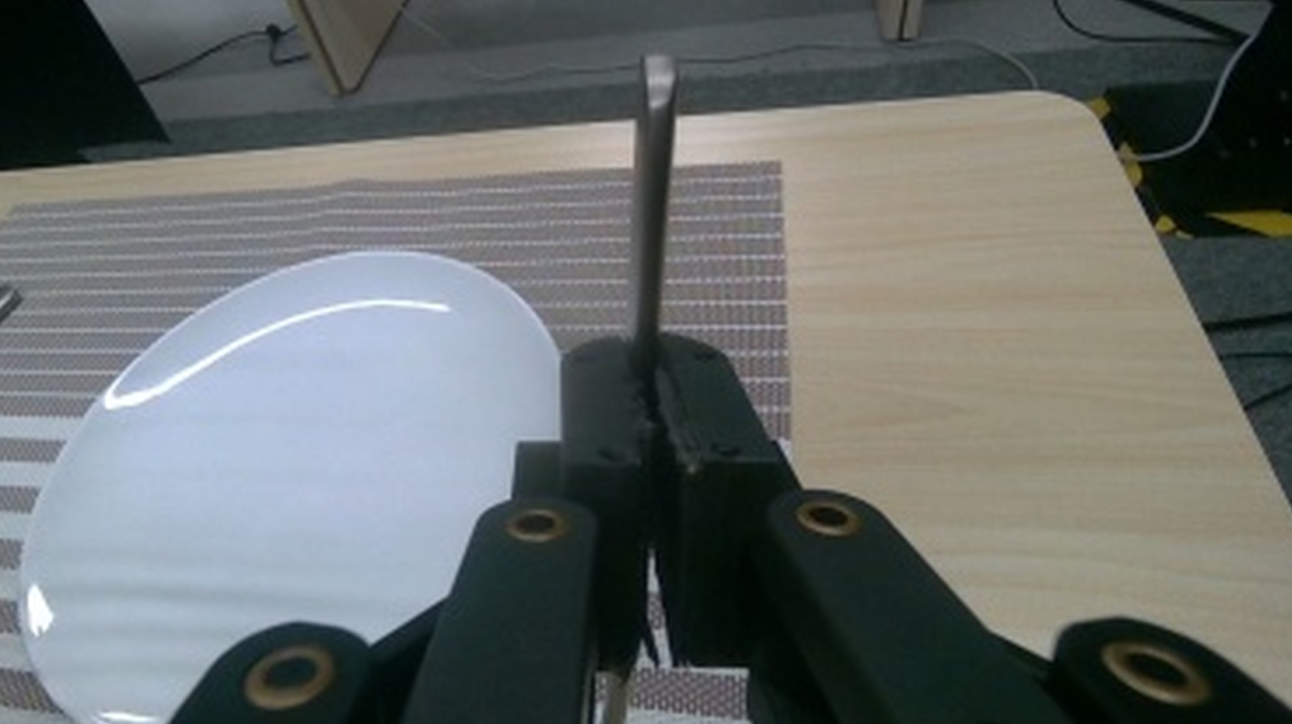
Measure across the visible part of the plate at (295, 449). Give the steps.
Real span ≈ 20.0 cm
Edge pixels: (18, 608), (550, 343)
Apparent span = sqrt((550 - 18)^2 + (608 - 343)^2) = 594 px
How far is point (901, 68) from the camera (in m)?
1.447
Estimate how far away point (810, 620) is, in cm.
6.1
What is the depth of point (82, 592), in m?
0.258
